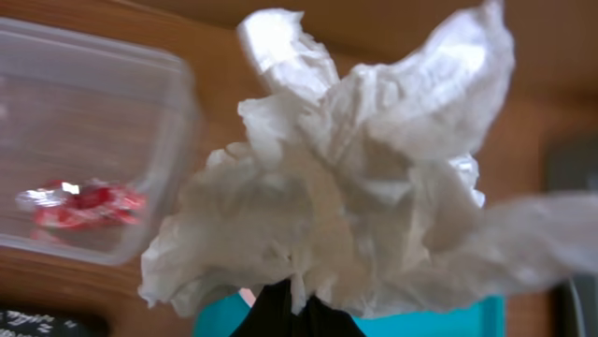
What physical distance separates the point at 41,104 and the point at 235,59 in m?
0.24

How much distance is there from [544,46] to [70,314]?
55.0 cm

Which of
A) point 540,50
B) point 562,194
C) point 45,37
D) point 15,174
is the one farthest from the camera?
point 562,194

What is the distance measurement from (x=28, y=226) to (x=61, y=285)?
0.08m

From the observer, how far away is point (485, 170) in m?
0.37

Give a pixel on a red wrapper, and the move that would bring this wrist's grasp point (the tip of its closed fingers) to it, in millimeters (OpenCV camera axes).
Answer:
(84, 202), offset (-225, 1, 220)

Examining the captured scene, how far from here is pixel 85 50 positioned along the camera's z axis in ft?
0.93

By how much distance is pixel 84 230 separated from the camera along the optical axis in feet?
1.05

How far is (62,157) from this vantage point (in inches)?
13.55

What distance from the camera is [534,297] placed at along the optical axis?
0.33 metres

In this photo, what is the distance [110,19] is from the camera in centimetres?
39.3

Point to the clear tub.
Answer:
[93, 103]

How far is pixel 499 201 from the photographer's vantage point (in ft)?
1.17

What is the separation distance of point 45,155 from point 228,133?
0.685ft

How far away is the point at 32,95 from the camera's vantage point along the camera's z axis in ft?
1.18

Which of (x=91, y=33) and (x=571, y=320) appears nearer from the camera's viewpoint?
(x=571, y=320)

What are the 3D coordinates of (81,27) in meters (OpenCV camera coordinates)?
(-0.284, -0.184, 0.390)

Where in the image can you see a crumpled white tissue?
[355,178]

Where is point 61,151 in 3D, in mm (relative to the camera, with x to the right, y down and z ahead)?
(-276, -21, 346)

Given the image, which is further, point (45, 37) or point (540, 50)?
point (540, 50)
